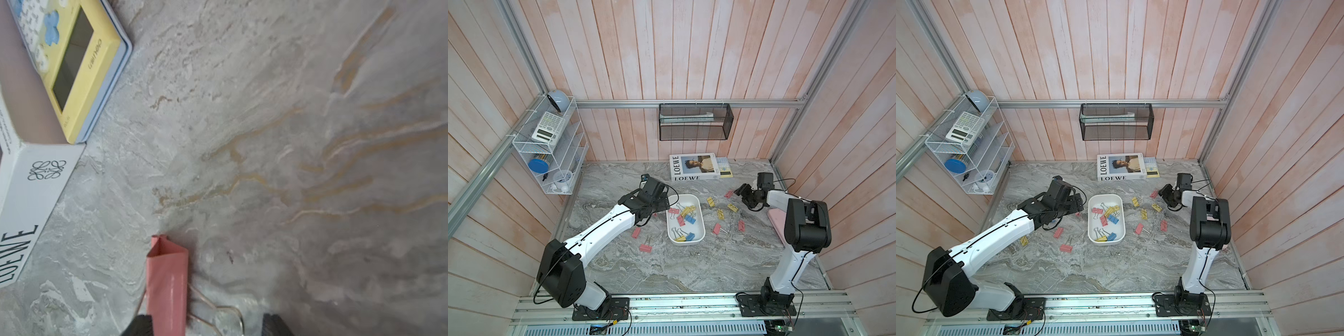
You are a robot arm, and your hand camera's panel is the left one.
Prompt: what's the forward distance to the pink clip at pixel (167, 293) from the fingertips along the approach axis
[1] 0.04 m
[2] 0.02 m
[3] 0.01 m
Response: [2]

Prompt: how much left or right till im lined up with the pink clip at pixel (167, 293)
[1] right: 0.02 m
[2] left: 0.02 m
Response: [2]

